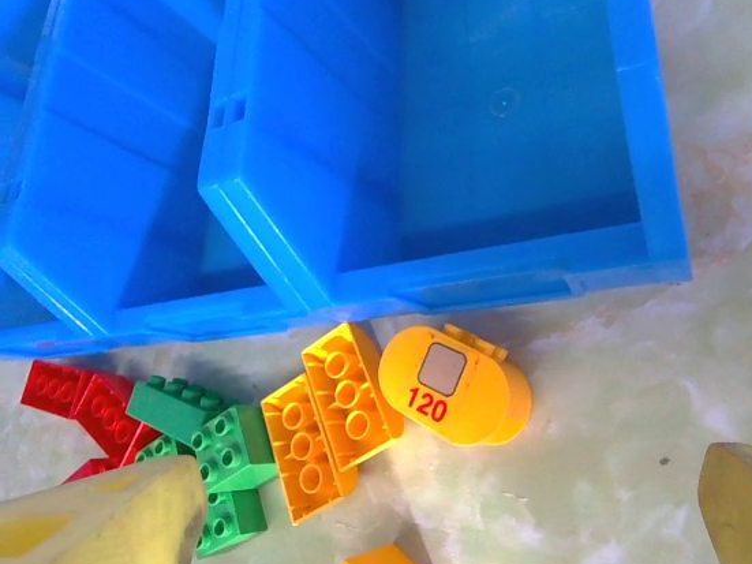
Which way should the wrist shift in the image, right or left, to go from hovering above the orange lego located at [314, 484] to hovering above the small red square plastic brick located at [56, 385]?

left

If a scanner bar swept this photo starting at its right side, which would it pass over sooner, the orange lego located at [314, 484] or the small red square plastic brick located at [56, 385]?

the orange lego

Suppose a haze effect is added that grows stronger toward the bottom of the picture; which of the small red square plastic brick located at [56, 385] or the orange lego located at [314, 484] looks hazier?

the orange lego

